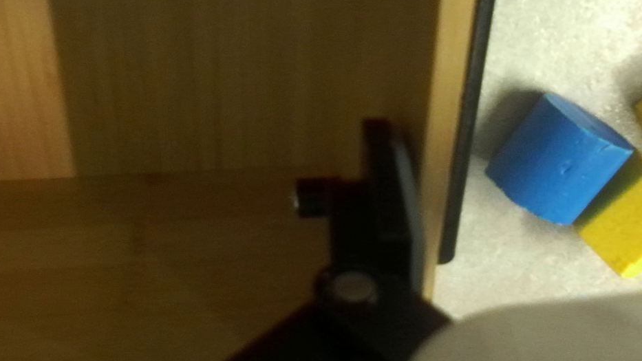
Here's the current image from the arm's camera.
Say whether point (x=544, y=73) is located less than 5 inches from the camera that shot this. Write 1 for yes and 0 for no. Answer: 0
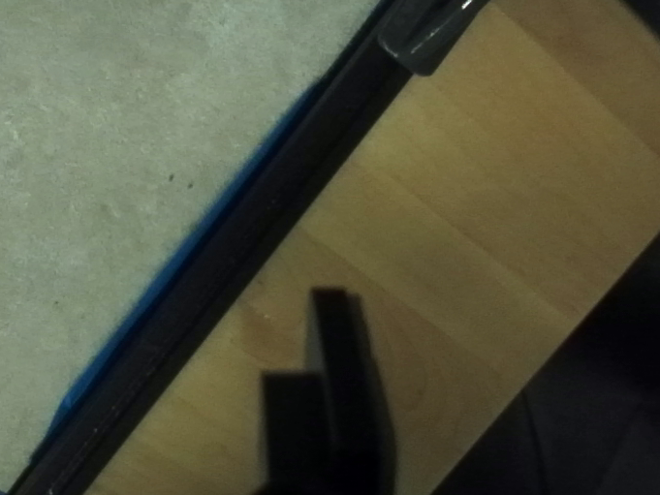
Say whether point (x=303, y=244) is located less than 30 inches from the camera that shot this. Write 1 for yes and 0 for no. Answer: 1
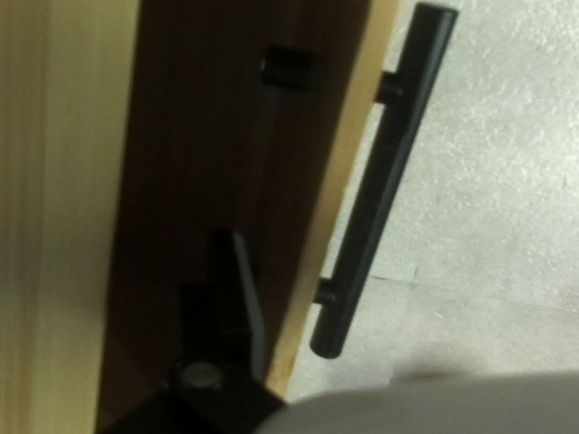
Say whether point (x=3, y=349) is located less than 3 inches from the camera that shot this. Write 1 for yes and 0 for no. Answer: 0
